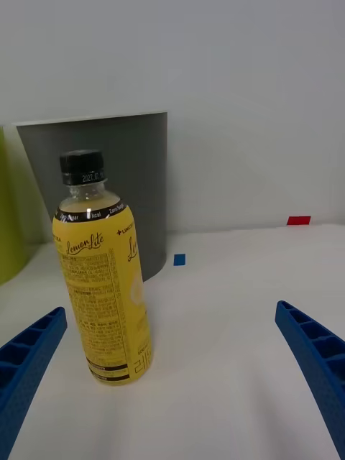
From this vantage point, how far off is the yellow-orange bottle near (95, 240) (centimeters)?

19.8

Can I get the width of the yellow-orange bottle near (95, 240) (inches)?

2.4

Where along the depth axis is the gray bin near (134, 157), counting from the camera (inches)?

13.2

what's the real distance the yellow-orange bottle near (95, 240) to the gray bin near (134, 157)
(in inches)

6.6

